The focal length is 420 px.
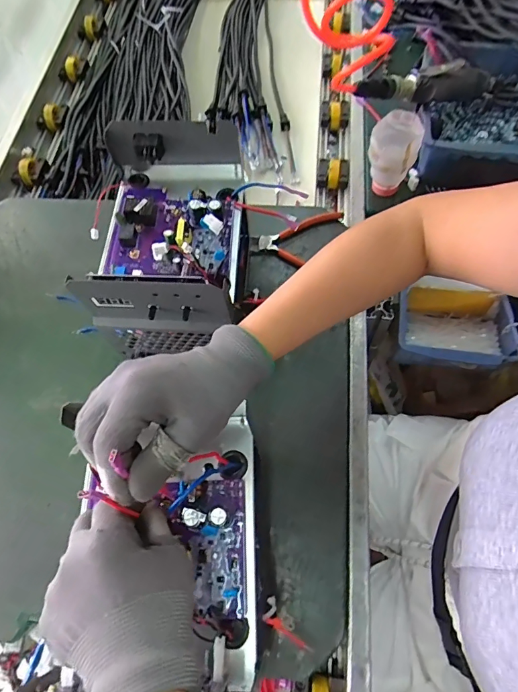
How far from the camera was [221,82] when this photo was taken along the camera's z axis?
901 millimetres

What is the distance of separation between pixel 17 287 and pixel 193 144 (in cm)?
34.8

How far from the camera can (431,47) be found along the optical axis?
649 mm

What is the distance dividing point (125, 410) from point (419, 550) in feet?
1.36

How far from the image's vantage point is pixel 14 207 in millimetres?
686

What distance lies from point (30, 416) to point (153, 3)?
0.99m

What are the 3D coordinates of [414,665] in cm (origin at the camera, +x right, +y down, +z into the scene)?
(18.0, 37.0, 48.9)

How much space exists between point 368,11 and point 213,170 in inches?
23.25

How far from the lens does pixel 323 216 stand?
0.63 m

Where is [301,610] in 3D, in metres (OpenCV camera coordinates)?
(0.045, 0.277, 0.442)

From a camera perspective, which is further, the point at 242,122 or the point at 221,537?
the point at 242,122

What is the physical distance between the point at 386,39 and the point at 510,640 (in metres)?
0.56

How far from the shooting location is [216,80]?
919 millimetres

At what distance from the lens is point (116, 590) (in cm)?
24.2

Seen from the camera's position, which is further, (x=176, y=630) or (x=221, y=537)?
(x=221, y=537)

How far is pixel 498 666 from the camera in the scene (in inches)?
8.79

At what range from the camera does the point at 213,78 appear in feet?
3.09

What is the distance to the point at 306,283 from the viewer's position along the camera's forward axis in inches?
12.86

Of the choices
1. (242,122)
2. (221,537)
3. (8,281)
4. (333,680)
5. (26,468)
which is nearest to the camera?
(221,537)

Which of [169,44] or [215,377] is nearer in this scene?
[215,377]

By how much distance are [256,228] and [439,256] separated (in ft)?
1.08

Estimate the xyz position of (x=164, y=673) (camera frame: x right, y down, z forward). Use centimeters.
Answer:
(-5.0, 17.3, 22.3)

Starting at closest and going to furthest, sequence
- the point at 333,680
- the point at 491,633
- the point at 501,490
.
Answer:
1. the point at 491,633
2. the point at 501,490
3. the point at 333,680
